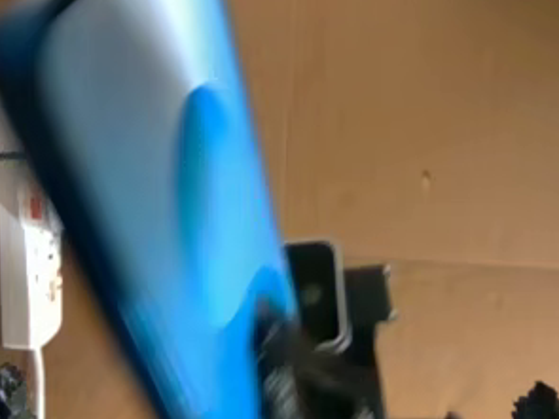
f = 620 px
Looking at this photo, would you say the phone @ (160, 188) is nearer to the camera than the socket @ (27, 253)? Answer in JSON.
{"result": true}
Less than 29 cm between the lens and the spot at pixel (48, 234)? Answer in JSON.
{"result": false}
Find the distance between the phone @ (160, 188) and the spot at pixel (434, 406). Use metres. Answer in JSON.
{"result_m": 0.845}
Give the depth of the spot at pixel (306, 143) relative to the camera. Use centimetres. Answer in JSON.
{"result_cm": 83.9}
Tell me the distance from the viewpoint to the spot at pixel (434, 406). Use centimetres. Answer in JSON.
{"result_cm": 85.4}
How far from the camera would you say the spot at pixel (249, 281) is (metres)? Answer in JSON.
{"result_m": 0.131}
